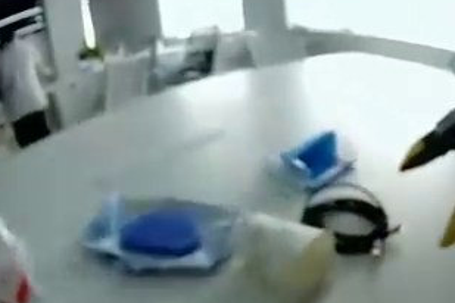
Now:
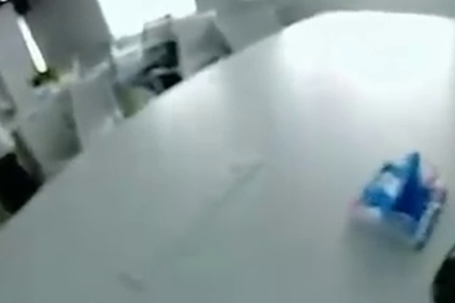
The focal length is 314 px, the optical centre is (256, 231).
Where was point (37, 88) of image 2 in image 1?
[82, 62]
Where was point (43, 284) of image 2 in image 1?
[37, 181]
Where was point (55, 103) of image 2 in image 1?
[94, 79]
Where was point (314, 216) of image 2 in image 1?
[241, 164]
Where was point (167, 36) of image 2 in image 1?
[209, 45]
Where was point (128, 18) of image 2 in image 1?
[180, 21]
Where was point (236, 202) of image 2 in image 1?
[193, 150]
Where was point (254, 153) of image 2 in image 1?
[223, 127]
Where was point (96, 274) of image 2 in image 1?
[78, 177]
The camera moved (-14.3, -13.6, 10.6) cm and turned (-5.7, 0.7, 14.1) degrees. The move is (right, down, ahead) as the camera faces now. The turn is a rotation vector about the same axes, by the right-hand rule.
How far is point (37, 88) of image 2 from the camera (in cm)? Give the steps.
Match in image 1: (82, 62)
Lens distortion: too large to triangulate
Depth by eye ~ 240.2 cm
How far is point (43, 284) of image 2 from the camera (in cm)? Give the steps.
Match in image 1: (37, 181)
Lens distortion: too large to triangulate
Depth by eye ~ 44.6 cm
